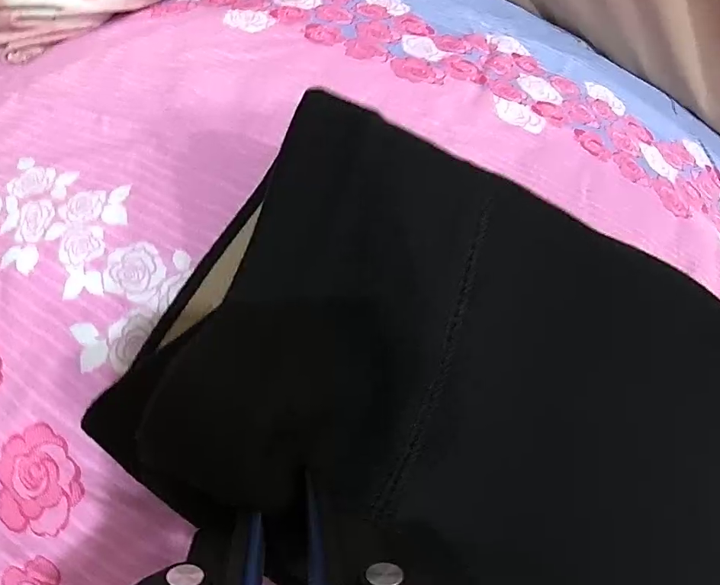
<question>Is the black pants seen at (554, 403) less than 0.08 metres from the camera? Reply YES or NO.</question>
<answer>NO</answer>
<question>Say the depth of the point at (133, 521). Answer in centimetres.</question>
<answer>12 centimetres</answer>
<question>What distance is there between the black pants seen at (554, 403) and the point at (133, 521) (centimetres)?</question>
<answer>14 centimetres</answer>
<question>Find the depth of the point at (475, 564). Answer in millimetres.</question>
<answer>122 millimetres</answer>
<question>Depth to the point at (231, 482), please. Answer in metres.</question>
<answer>0.10 metres</answer>
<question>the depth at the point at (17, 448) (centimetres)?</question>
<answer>12 centimetres</answer>
